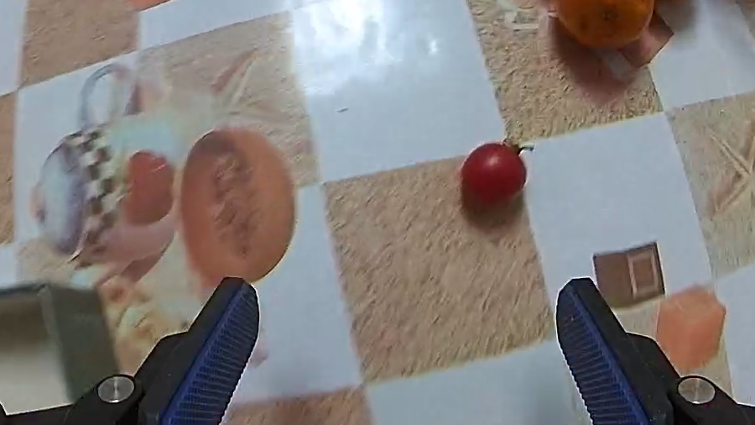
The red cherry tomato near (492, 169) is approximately 2.0 centimeters in width.
